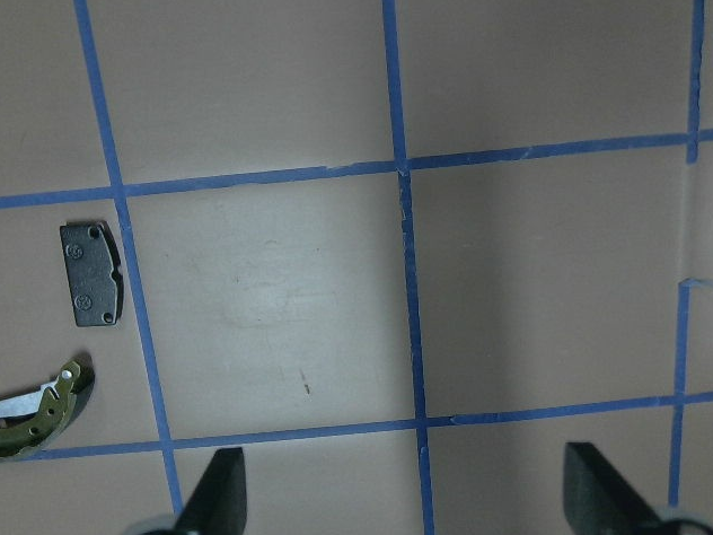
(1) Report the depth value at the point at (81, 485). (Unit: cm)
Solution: 50.6 cm
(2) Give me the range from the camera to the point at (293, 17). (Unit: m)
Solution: 0.411 m
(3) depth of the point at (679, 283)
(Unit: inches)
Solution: 18.1 in
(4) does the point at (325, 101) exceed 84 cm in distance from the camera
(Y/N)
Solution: N
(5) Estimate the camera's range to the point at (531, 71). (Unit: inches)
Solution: 16.5 in
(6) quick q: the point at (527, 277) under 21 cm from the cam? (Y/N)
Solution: N
